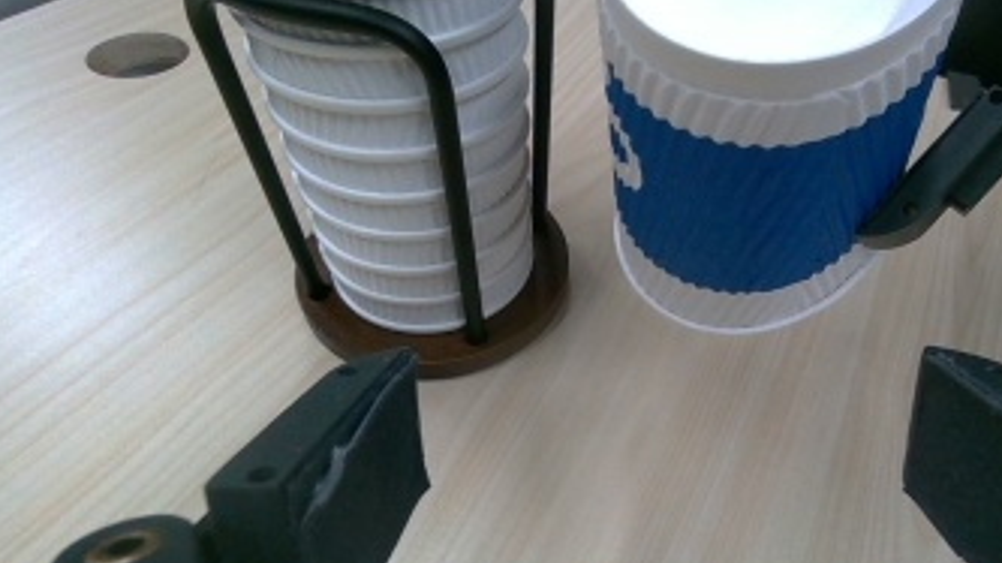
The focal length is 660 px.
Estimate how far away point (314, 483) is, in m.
0.070
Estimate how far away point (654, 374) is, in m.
0.250
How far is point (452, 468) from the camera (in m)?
0.218
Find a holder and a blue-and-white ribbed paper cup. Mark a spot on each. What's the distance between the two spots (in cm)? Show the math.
Holder: at (458, 350), depth ~ 23.6 cm
Blue-and-white ribbed paper cup: at (771, 73), depth ~ 10.1 cm
Gap across the image ~ 9.0 cm
Depth gap = 23.6 - 10.1 = 13.5 cm
Straight-line distance = sqrt(gap across the image**2 + depth gap**2) = sqrt(9.0**2 + 13.5**2) = 16.2 cm
